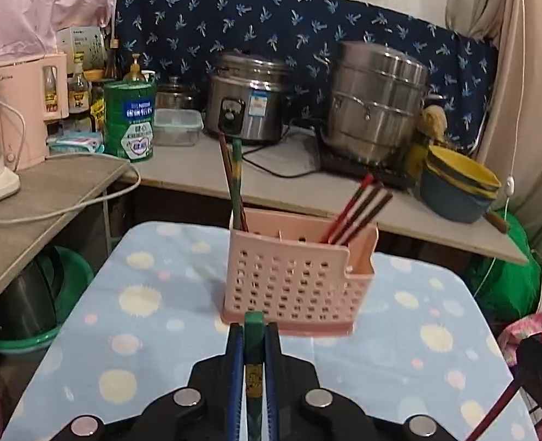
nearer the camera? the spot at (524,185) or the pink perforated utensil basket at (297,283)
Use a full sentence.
When the spot at (524,185) and the pink perforated utensil basket at (297,283) are compared by distance to the camera, the closer is the pink perforated utensil basket at (297,283).
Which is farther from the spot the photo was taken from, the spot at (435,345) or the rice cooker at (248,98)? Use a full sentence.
Between the spot at (435,345) and the rice cooker at (248,98), the more distant from the lens is the rice cooker at (248,98).
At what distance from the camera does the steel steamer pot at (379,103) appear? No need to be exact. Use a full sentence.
The camera sees the steel steamer pot at (379,103) at a depth of 31 inches.
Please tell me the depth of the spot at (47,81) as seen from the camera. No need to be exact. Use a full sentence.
The spot at (47,81) appears at a camera distance of 23 inches.
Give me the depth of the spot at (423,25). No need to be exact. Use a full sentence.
From the viewpoint of this photo, the spot at (423,25) is 39 inches away.
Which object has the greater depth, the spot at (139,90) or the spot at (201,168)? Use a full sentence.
Seen from the camera, of the spot at (139,90) and the spot at (201,168) the further one is the spot at (201,168).
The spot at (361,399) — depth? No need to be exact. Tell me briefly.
The depth of the spot at (361,399) is 14 inches.
